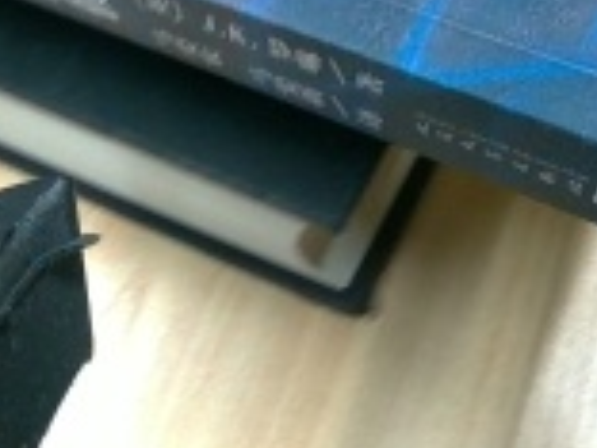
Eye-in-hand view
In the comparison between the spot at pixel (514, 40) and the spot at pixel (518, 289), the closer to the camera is the spot at pixel (514, 40).
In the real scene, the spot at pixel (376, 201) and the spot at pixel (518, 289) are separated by 1.4 inches, point to point.
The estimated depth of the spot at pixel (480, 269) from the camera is 6.2 inches.
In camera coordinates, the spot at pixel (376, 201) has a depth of 5.5 inches.
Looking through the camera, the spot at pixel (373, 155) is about 4.9 inches away.
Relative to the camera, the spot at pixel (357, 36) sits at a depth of 4.3 inches.
